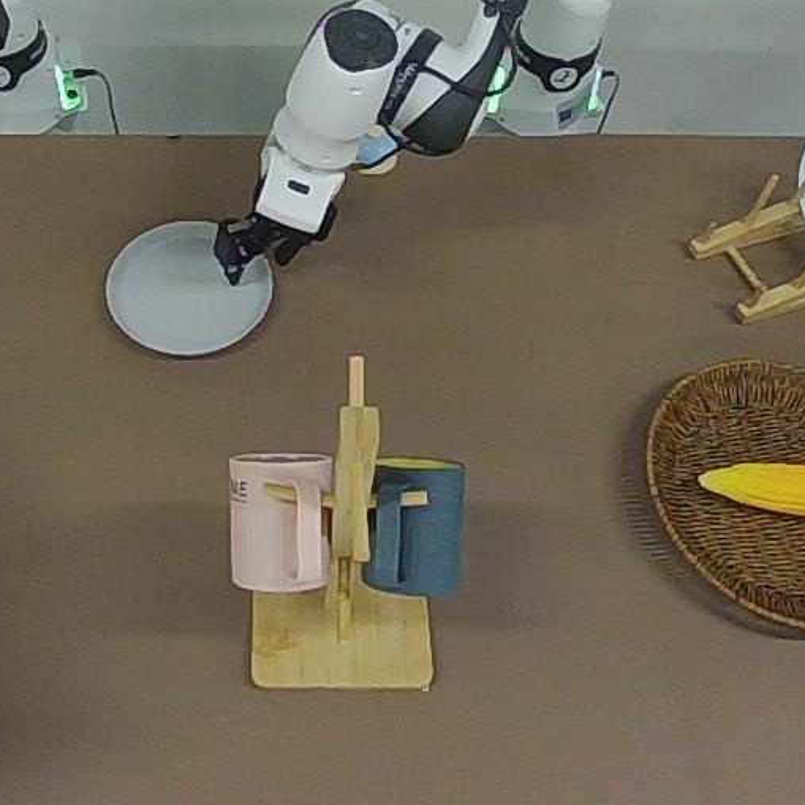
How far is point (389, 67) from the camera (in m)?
0.87
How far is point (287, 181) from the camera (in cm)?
93.6
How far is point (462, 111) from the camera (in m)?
0.92
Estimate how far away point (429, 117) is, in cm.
93.1
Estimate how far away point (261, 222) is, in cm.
102.4
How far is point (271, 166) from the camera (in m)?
0.94
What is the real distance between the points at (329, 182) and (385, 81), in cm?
12.1
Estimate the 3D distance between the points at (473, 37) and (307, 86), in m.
0.17
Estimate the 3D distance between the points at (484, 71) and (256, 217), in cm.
27.4
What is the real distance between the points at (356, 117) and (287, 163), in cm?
9.1
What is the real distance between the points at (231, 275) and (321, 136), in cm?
24.9
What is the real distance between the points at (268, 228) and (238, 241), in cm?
3.9
